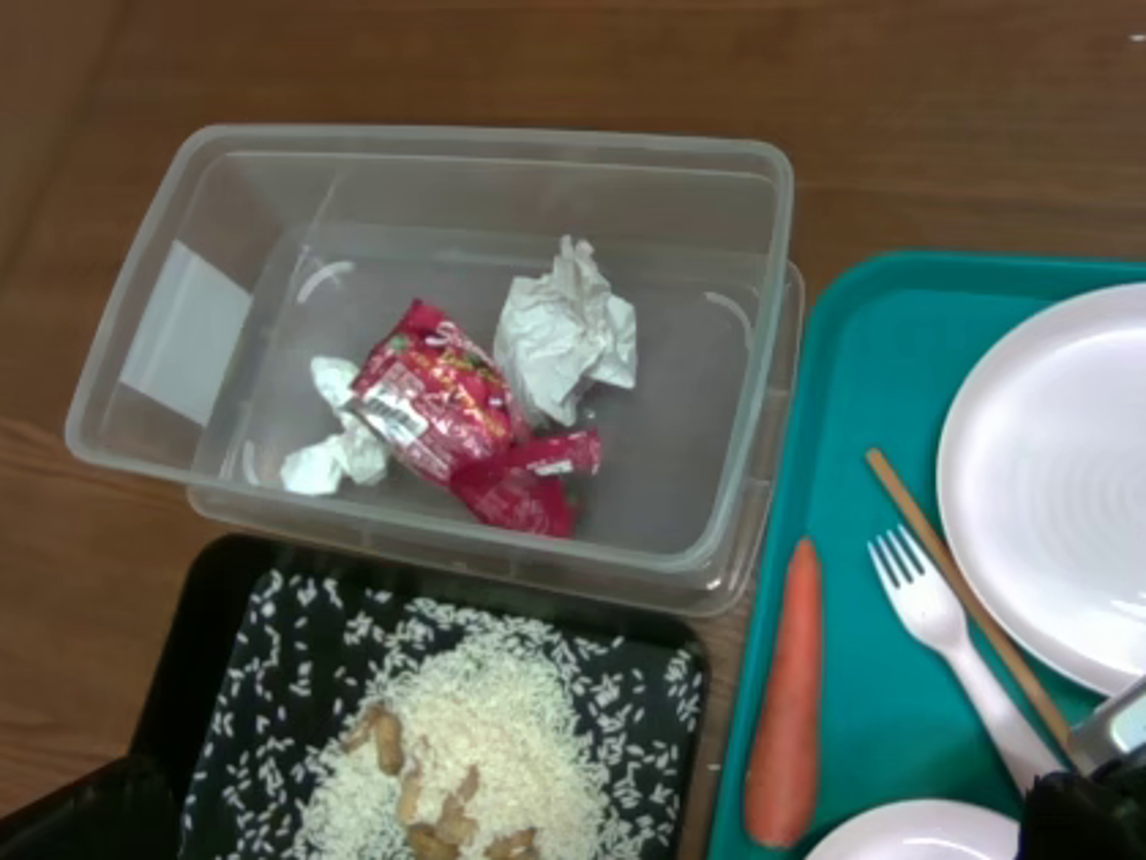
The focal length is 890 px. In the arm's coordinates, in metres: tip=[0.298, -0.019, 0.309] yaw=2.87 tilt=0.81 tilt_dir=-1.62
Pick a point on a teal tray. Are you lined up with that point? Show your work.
Teal tray: at (915, 312)
Where the gripper would land, going straight down: (755, 803)
Error right in the picture ≈ 0.086 m
Error up in the picture ≈ 0.226 m
Picture right, in the arm's axes = (cos(yaw), sin(yaw)) = (cos(2.87), sin(2.87)) = (-0.963, 0.268)
Picture up, in the arm's axes = (-sin(yaw), cos(yaw)) = (-0.268, -0.963)
Move = error right × picture right + error up × picture up = 0.086 × (-0.963, 0.268) + 0.226 × (-0.268, -0.963) = (-0.143, -0.195) m
Target = tip + move = (0.298, -0.019) + (-0.143, -0.195) = (0.155, -0.214) m
Length of the move = √((-0.143)² + (-0.195)²) = 0.242 m
Lined up (within 0.02 m)? 0.242 ≥ 0.02, so no
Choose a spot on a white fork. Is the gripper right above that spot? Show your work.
White fork: at (915, 588)
Where the gripper would land, going straight down: (755, 803)
Error right in the picture ≈ 0.073 m
Error up in the picture ≈ 0.090 m
Picture right, in the arm's axes = (cos(yaw), sin(yaw)) = (cos(2.87), sin(2.87)) = (-0.963, 0.268)
Picture up, in the arm's axes = (-sin(yaw), cos(yaw)) = (-0.268, -0.963)
Move = error right × picture right + error up × picture up = 0.073 × (-0.963, 0.268) + 0.090 × (-0.268, -0.963) = (-0.094, -0.067) m
Target = tip + move = (0.298, -0.019) + (-0.094, -0.067) = (0.204, -0.086) m
Length of the move = √((-0.094)² + (-0.067)²) = 0.115 m
Lined up (within 0.02 m)? 0.115 ≥ 0.02, so no
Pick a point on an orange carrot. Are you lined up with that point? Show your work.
Orange carrot: at (781, 779)
Where the gripper would land, going straight down: (755, 803)
Error right in the picture ≈ 0.011 m
Error up in the picture ≈ 0.009 m
Picture right, in the arm's axes = (cos(yaw), sin(yaw)) = (cos(2.87), sin(2.87)) = (-0.963, 0.268)
Picture up, in the arm's axes = (-sin(yaw), cos(yaw)) = (-0.268, -0.963)
Move = error right × picture right + error up × picture up = 0.011 × (-0.963, 0.268) + 0.009 × (-0.268, -0.963) = (-0.013, -0.006) m
Target = tip + move = (0.298, -0.019) + (-0.013, -0.006) = (0.285, -0.025) m
Length of the move = √((-0.013)² + (-0.006)²) = 0.014 m
Lined up (within 0.02 m)? 0.014 < 0.02, so yes
